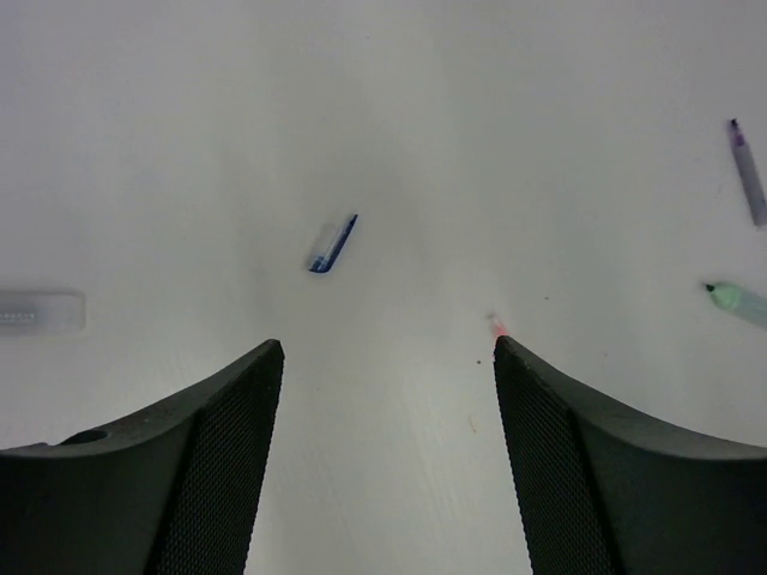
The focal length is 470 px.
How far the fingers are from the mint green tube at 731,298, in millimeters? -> 393 mm
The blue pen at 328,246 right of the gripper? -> no
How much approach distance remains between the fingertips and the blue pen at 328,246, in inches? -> 5.8 in
